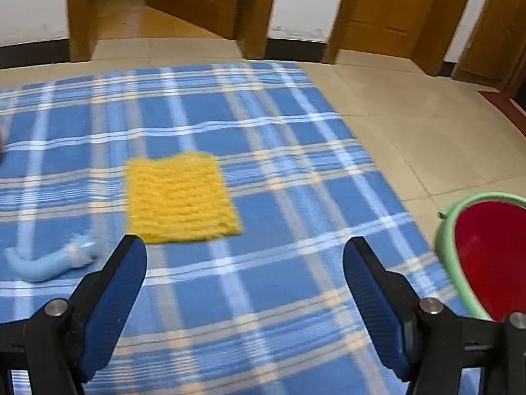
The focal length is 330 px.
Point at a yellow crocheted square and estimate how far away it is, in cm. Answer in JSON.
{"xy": [179, 199], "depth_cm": 24.9}
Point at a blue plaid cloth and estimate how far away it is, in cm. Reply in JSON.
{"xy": [245, 379], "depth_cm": 17.0}
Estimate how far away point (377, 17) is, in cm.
187.8
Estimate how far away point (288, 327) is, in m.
0.200
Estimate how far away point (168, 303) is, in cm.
20.0
